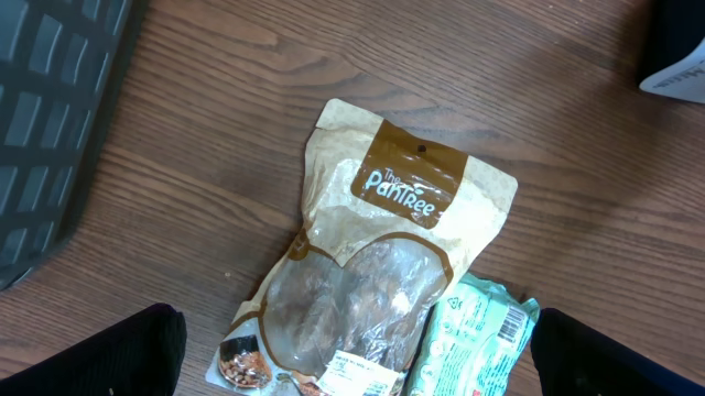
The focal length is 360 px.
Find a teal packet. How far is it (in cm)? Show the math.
Pixel: (480, 325)
Opposite edges: (428, 329), (514, 363)
Span in pixels = sqrt((514 - 428)^2 + (363 - 329)^2) = 92 px
True span: about 7.1 cm
Depth = focal length * true span / span in pixels = 360 * 7.1 / 92 = 27.8 cm
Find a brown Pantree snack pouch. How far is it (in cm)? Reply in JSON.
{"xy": [404, 202], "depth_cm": 25.1}
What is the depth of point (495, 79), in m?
0.28
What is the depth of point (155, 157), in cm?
26.5
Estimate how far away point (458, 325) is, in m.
0.27
